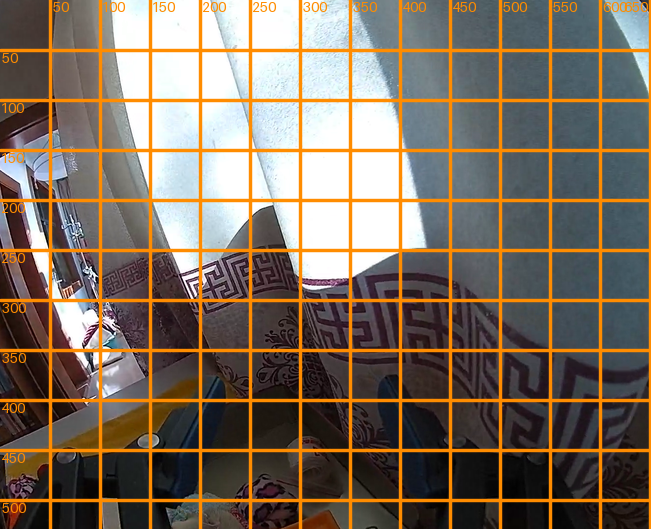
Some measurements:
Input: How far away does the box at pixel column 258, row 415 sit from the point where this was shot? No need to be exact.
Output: 314 millimeters
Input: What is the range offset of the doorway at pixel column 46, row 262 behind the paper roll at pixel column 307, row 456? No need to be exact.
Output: 1835 millimeters
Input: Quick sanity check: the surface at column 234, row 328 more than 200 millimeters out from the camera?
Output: yes
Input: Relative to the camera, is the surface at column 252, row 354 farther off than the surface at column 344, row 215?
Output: yes
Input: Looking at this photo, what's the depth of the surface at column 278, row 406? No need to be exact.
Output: 322 millimeters
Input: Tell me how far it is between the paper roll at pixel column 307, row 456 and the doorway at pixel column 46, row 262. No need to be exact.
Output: 3305 millimeters
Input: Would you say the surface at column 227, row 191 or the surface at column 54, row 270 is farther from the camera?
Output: the surface at column 54, row 270
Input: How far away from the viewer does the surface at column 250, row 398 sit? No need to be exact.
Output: 311 millimeters
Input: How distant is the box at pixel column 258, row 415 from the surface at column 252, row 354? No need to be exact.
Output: 75 millimeters
